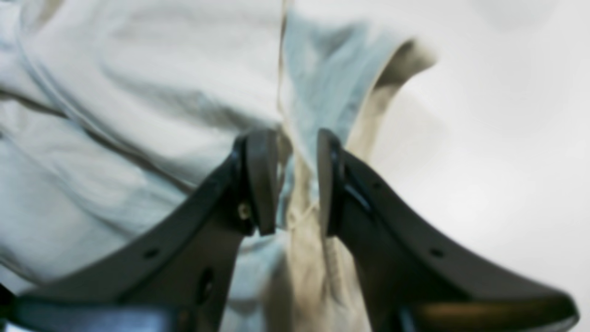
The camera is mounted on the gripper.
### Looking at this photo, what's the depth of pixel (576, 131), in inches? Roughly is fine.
I'd estimate 6 in.

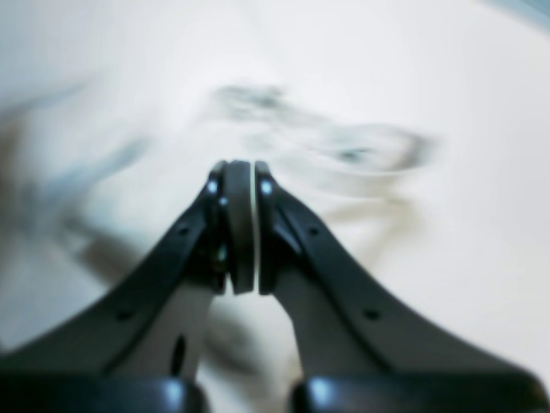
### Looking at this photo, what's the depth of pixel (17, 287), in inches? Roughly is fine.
I'd estimate 9 in.

